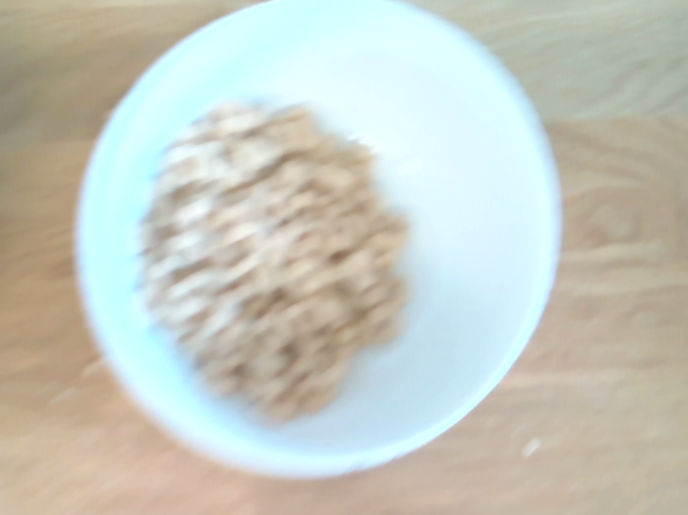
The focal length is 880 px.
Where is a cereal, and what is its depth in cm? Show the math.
Location: (272, 251)
Edges: (184, 135), (356, 354)
Size in the image = sqrt((356 - 184)^2 + (354 - 135)^2) = 278 px
Physical size: about 10.2 cm
Distance = focal length * physical size / size in the image = 880 * 10.2 / 278 = 32.3 cm
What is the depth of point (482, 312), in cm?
30.7
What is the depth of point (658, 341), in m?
0.34
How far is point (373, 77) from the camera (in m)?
0.32
